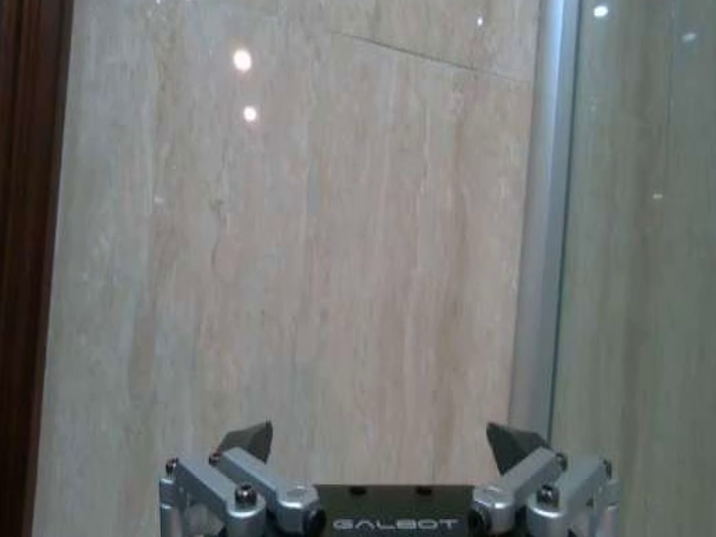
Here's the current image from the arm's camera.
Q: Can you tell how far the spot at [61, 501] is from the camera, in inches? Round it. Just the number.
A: 17
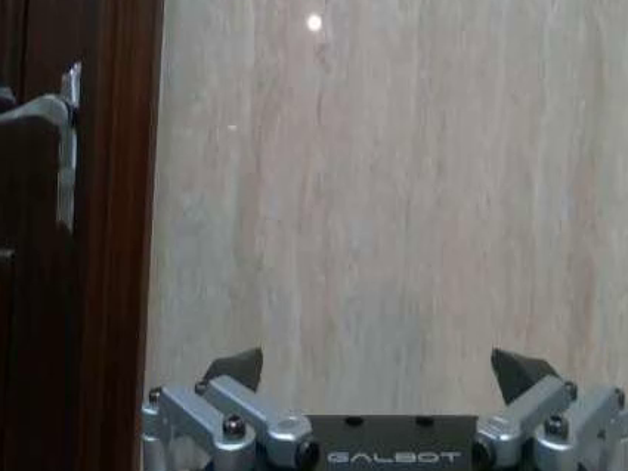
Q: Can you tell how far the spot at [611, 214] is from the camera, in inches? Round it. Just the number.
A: 18
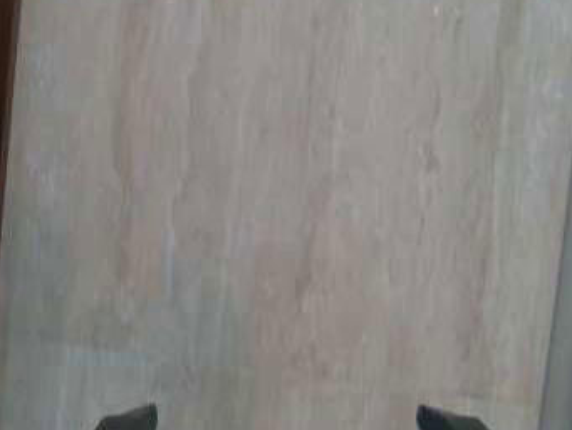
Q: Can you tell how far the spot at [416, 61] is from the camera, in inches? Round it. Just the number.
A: 19
